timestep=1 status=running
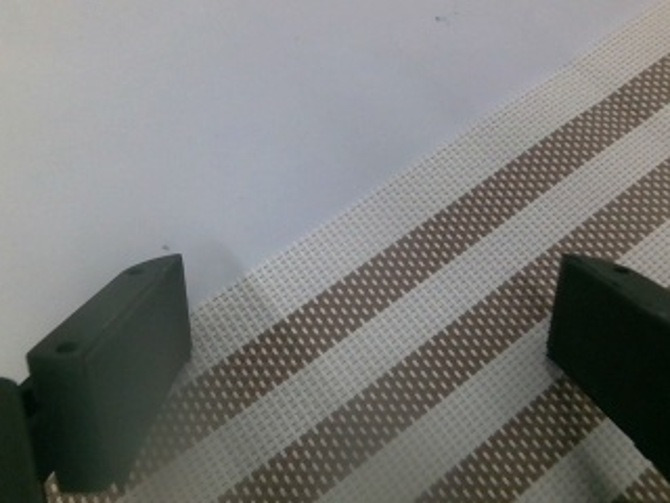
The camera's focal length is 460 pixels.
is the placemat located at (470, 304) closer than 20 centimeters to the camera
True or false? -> True
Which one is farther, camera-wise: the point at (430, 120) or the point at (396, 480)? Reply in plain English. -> The point at (430, 120) sits farther back.
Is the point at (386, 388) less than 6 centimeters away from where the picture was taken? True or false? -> False
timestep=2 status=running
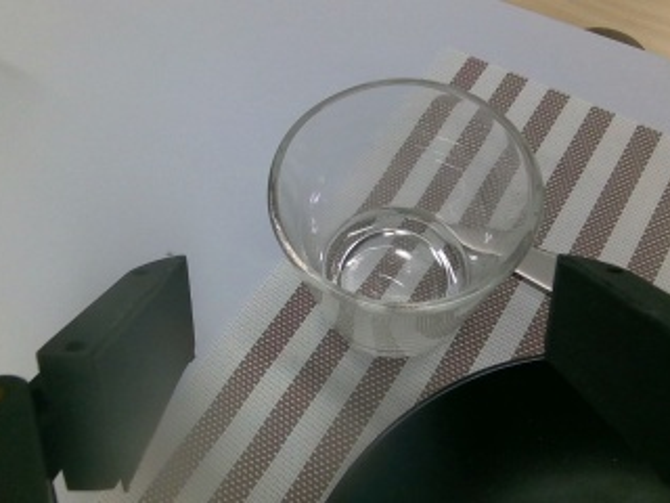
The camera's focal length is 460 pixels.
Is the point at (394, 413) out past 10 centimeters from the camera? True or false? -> True
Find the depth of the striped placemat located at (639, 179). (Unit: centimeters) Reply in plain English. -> 21.1 centimeters, roughly.
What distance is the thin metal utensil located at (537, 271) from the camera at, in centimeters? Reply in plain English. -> Approximately 19.6 centimeters.
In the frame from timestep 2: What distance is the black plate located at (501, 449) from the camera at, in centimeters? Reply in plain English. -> Its depth is about 16.4 centimeters.
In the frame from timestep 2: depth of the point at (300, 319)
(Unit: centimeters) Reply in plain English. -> Close to 19.9 centimeters.
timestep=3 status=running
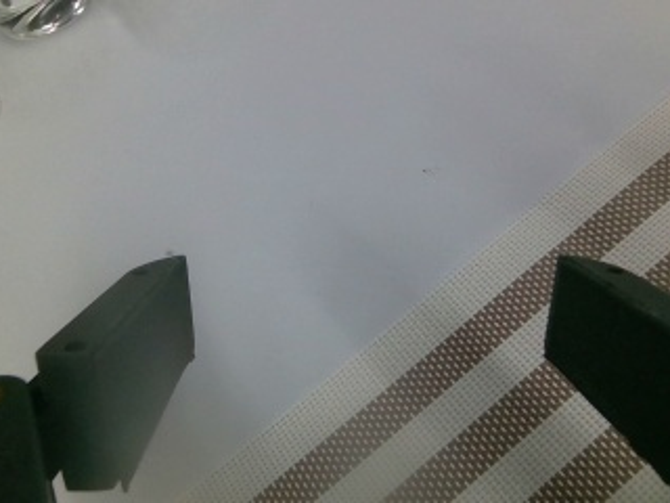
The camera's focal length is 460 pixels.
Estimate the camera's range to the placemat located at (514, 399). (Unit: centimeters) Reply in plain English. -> 13.3 centimeters.
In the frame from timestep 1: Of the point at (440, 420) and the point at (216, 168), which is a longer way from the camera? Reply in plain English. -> It's the point at (216, 168).
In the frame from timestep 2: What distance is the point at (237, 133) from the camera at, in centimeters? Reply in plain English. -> It's about 24.2 centimeters away.
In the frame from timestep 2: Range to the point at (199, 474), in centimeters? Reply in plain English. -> It's roughly 17.7 centimeters from the lens.
